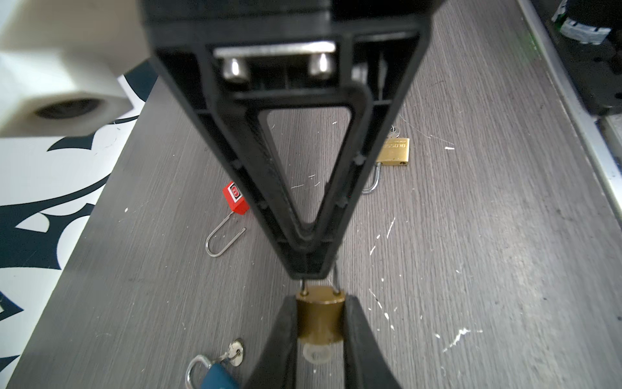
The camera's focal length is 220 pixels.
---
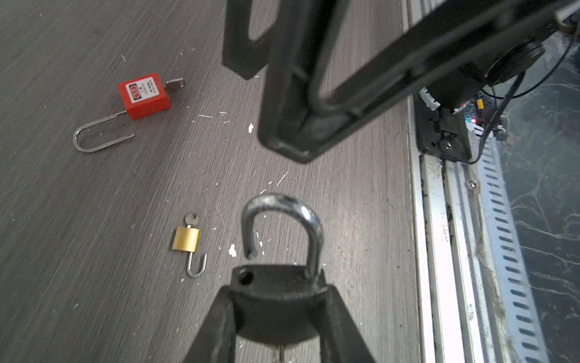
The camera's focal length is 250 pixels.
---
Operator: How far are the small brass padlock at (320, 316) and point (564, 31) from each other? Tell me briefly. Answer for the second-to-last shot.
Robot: ~33.4 cm
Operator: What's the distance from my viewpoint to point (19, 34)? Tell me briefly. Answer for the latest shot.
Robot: Roughly 28.5 cm from the viewpoint.
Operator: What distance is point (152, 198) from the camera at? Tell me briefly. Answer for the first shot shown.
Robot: I'd estimate 37.1 cm.
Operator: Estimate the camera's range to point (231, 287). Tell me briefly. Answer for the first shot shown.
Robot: It's 25.0 cm away.
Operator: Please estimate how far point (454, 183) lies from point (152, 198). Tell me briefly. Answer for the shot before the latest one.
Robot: roughly 44.6 cm
